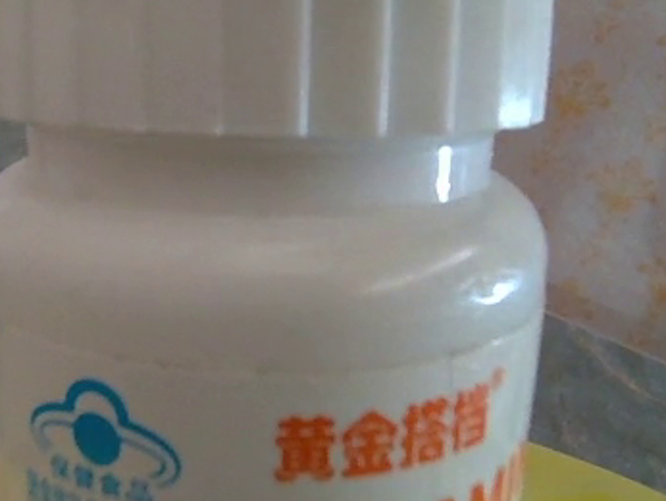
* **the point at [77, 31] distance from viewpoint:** 4 cm
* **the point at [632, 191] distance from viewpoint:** 68 cm
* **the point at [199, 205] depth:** 4 cm
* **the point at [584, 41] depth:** 64 cm
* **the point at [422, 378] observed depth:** 4 cm
